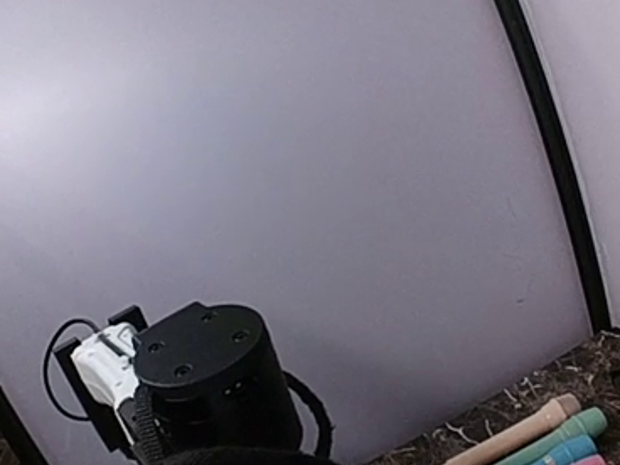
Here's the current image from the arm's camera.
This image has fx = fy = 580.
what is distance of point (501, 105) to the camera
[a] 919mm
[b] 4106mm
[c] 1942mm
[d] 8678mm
a
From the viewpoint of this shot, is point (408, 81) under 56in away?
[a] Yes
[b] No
a
